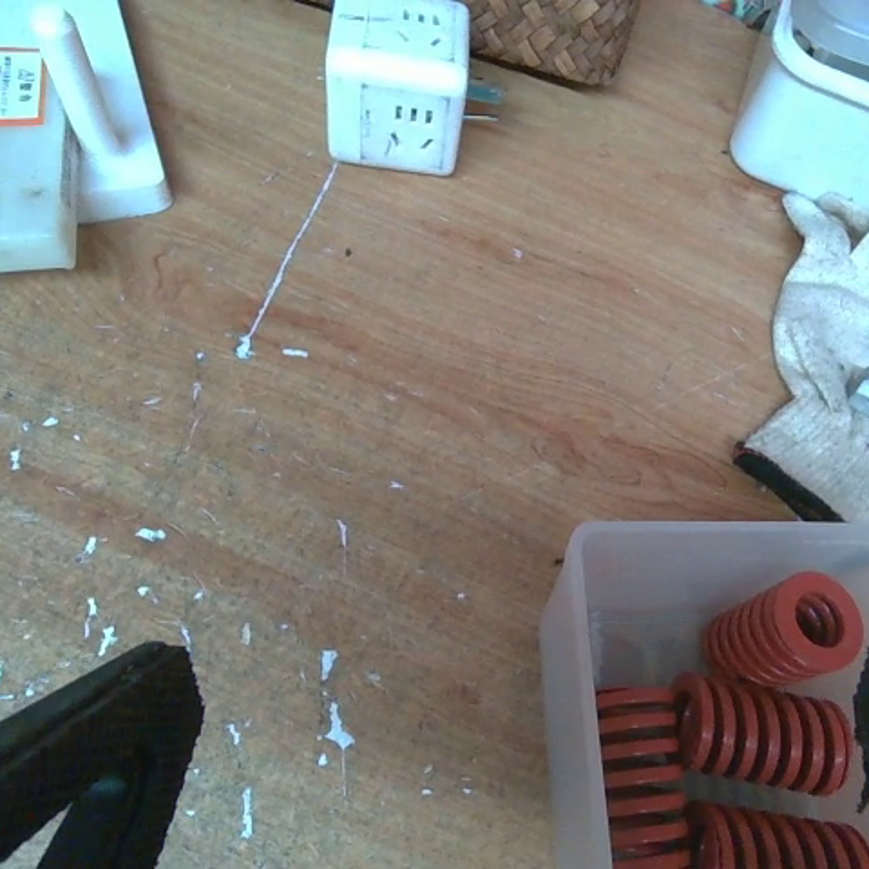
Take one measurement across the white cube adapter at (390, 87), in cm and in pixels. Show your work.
Physical span ≈ 5.7 cm
Opposite edges: (326, 87), (466, 87)
Span in pixels = 466 - 326 = 140 px
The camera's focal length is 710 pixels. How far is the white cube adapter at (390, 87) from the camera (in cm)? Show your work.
Distance from the camera = focal length * physical span / span in pixels = 710 * 5.7 / 140 = 28.9 cm
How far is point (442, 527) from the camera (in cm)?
25.6
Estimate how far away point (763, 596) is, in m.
0.221
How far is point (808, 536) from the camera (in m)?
0.206
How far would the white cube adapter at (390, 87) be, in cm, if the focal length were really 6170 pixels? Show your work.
Distance from the camera = focal length * physical span / span in pixels = 6170 * 5.7 / 140 = 251.2 cm
